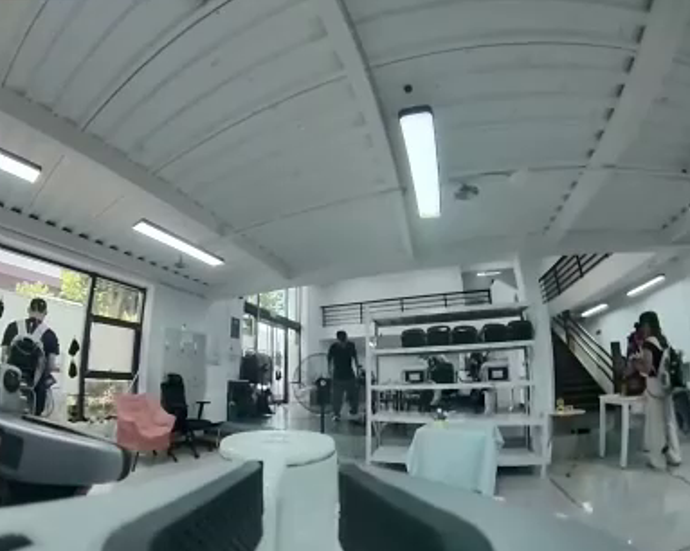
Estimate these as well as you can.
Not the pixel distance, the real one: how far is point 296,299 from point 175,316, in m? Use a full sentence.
The direct distance between point 296,299 and point 175,316 works out to 2.59 metres.

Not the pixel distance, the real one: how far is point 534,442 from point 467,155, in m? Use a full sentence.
The direct distance between point 534,442 and point 467,155 works out to 3.05 metres.

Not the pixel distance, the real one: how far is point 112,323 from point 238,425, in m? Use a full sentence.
The direct distance between point 112,323 and point 238,425 works out to 2.63 metres.

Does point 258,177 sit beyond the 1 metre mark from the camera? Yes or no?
yes

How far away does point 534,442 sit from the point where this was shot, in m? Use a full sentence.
From where the picture was taken, point 534,442 is about 2.46 metres away.

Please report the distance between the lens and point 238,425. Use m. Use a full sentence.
The depth at point 238,425 is 3.81 metres.

